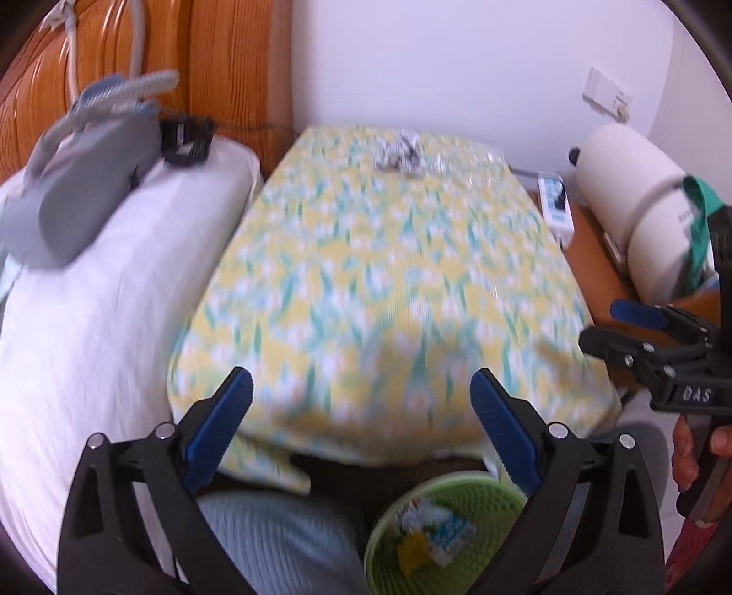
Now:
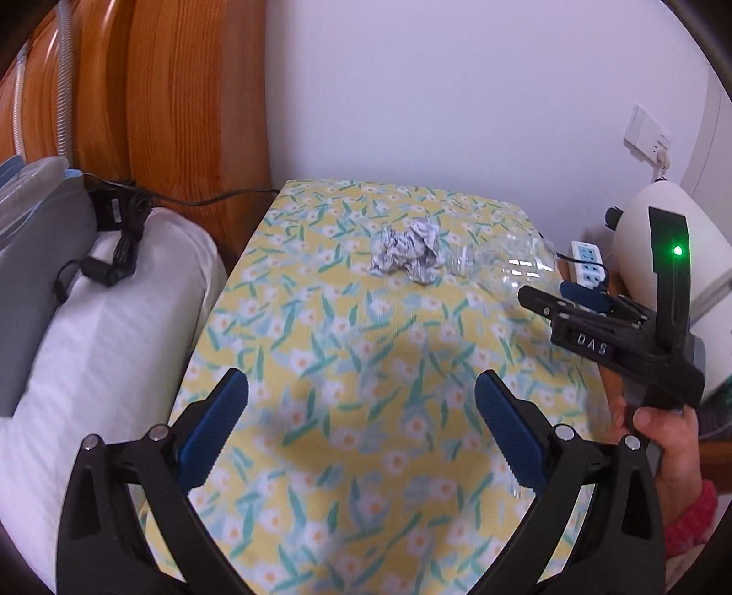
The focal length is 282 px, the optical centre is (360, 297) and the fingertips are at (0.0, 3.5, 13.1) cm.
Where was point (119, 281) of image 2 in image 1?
[194, 165]
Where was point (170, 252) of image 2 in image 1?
[230, 156]
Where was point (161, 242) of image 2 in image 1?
[223, 150]
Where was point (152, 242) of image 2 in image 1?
[217, 148]
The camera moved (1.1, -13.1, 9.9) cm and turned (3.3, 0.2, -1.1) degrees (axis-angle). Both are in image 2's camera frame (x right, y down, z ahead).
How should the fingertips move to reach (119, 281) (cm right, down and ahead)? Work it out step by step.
In image 1: (194, 165)
Lens distortion: too large to triangulate
Depth by eye ≈ 17.6 cm
Right of the camera ≈ -20.8 cm
Down from the camera ≈ -1.4 cm
From the fingertips = (right, down, depth) − fingertips = (-20.8, -1.4, 17.6) − (0.0, 3.5, 13.1) = (-20.8, -4.9, 4.5) cm
Between the fingers? no
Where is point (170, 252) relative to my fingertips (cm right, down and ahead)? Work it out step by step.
In image 1: (230, 156)
Lens distortion: too large to triangulate
Depth by eye ≈ 22.8 cm
Right of the camera ≈ -18.6 cm
Down from the camera ≈ -4.4 cm
From the fingertips = (right, down, depth) − fingertips = (-18.6, -4.4, 22.8) − (0.0, 3.5, 13.1) = (-18.6, -7.9, 9.7) cm
Between the fingers? no
